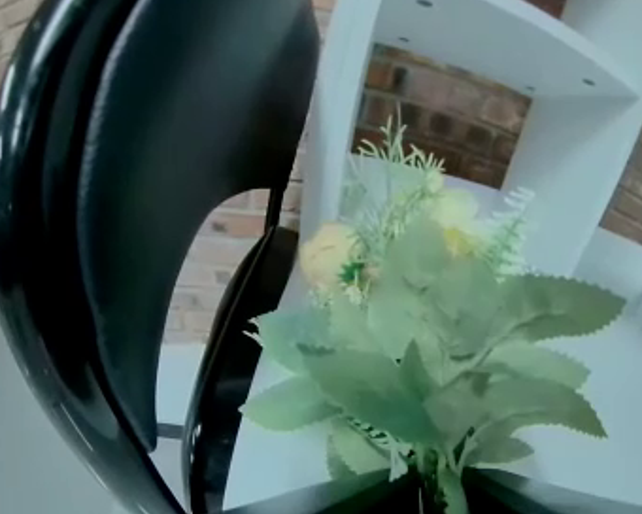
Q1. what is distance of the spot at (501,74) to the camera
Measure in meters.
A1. 0.317 meters.

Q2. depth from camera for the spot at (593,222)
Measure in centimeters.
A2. 21.4 centimeters.

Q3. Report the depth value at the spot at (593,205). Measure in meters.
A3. 0.213 meters.

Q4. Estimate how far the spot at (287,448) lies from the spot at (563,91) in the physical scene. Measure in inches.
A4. 17.8 inches.

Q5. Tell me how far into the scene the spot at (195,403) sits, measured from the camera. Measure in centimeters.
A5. 16.6 centimeters.

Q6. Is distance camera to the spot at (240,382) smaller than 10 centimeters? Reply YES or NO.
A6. NO.

